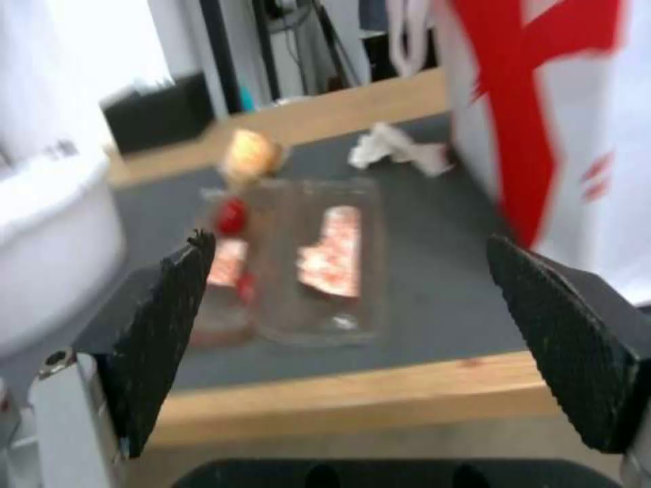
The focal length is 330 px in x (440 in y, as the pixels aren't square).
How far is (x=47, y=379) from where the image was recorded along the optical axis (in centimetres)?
6.4

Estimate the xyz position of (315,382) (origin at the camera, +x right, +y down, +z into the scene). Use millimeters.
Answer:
(-8, 79, 244)

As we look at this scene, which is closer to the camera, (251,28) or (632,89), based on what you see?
(632,89)

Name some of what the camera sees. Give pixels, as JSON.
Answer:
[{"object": "tray", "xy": [299, 261]}]

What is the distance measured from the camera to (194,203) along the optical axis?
50.2 cm

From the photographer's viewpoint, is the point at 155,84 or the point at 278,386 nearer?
the point at 278,386

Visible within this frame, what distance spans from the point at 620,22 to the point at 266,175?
404mm

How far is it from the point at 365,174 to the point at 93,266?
33.9cm

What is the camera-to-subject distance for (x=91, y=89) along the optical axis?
32.60 inches

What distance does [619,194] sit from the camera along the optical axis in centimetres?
20.0

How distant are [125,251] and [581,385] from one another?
486mm

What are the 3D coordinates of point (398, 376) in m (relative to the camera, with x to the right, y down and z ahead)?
(0.051, 0.072, 0.233)

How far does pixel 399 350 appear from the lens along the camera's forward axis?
0.808 feet

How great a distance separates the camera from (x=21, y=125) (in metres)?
0.88

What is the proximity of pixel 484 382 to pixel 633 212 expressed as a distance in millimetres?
120

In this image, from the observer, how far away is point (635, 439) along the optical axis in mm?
70

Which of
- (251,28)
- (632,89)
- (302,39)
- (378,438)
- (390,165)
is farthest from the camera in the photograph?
(302,39)

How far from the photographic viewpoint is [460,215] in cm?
34.4
